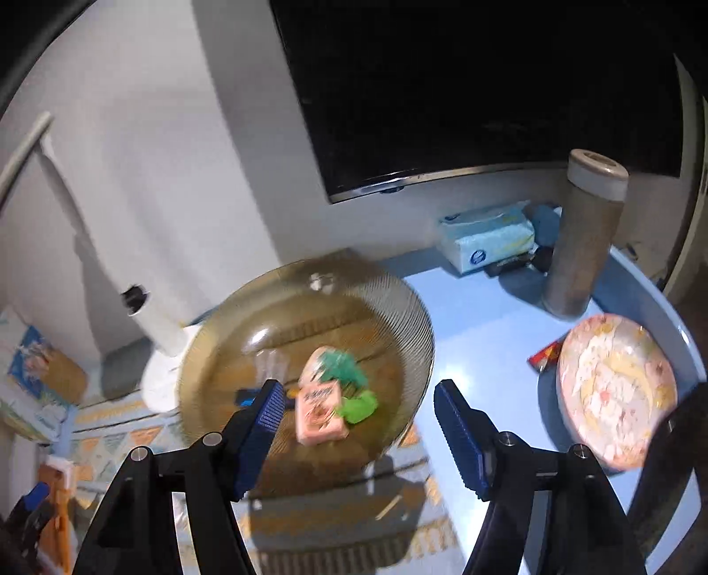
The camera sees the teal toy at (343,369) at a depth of 27.7 cm.
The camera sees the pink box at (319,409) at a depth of 25.0 cm.
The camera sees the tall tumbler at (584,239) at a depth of 20.2 cm.
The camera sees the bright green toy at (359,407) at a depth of 24.7 cm.
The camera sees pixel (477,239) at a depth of 33.2 cm.
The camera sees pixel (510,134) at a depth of 20.7 cm.
